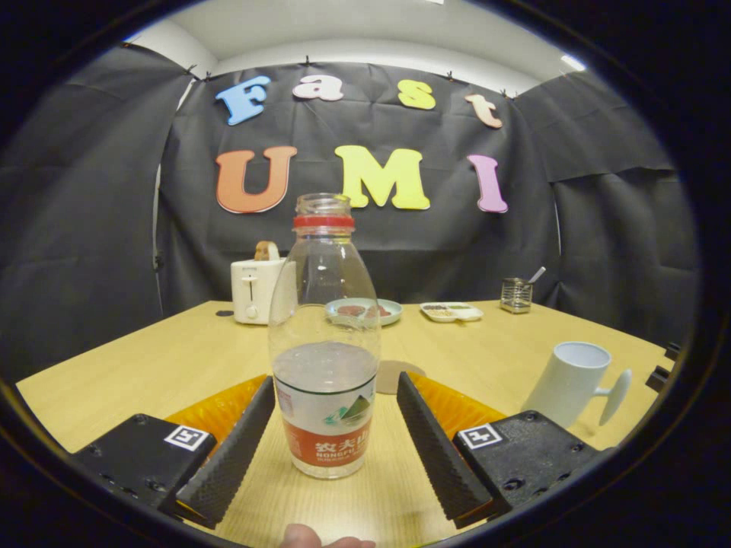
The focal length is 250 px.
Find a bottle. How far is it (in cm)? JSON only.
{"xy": [325, 328], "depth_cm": 11.9}
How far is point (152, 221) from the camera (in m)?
0.743
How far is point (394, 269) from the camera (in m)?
0.823
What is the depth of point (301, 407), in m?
0.122
